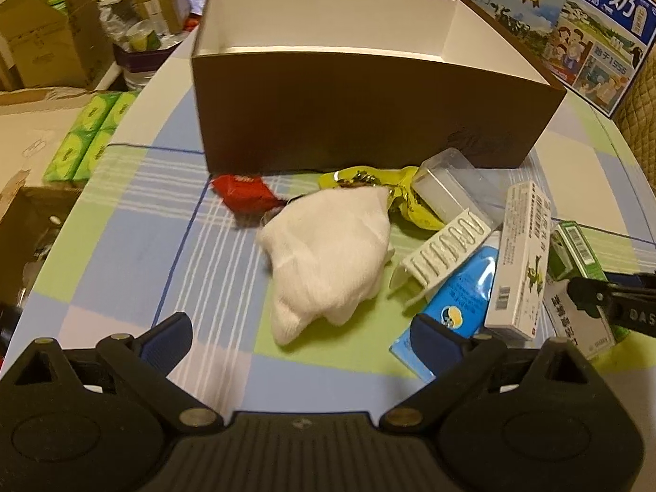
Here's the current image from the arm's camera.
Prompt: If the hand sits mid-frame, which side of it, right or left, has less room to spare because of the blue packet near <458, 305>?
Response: Right.

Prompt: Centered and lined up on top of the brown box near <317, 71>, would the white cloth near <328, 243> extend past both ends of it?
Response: No.

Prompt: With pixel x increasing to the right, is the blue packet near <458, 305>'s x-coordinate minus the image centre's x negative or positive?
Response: Positive.

